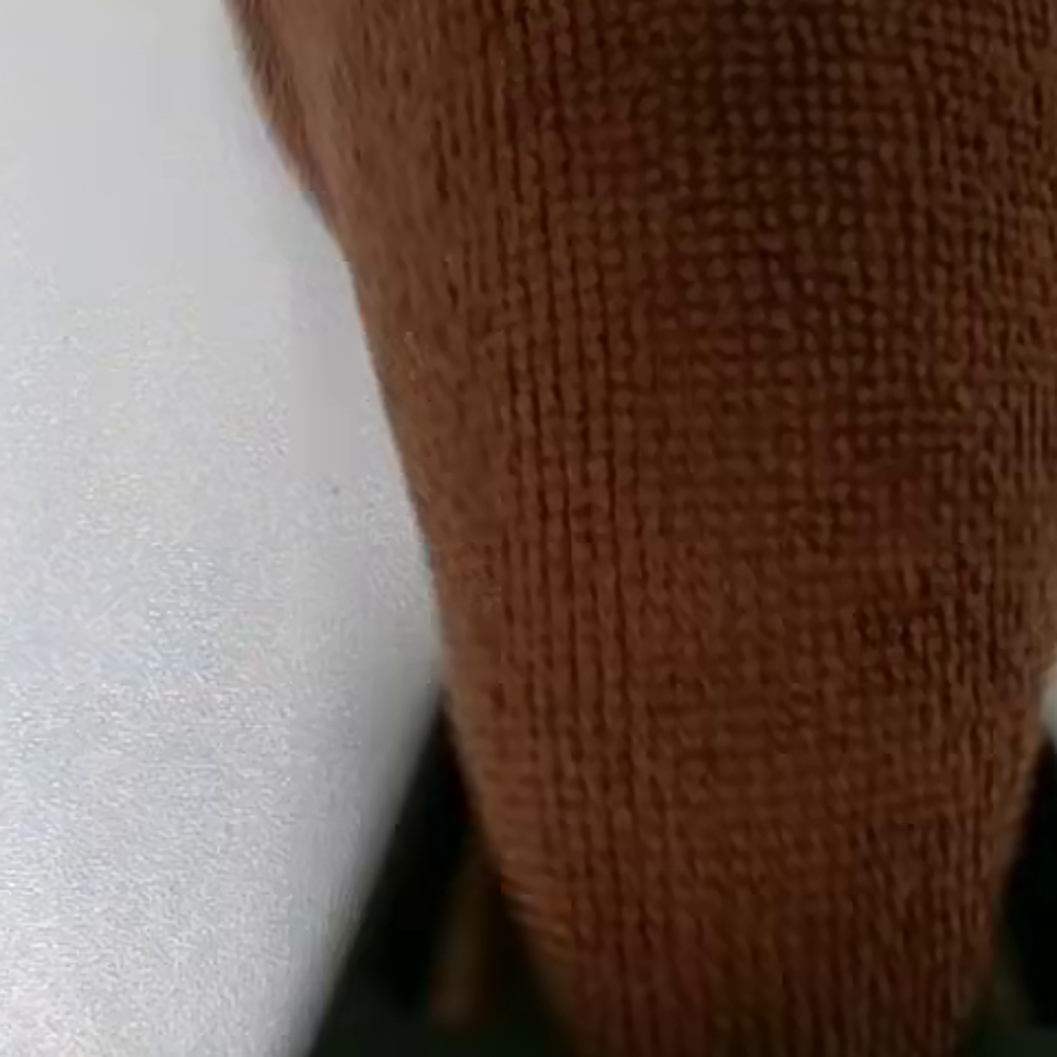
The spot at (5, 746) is 0.0 in above the table.
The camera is 5.4 in above the table.
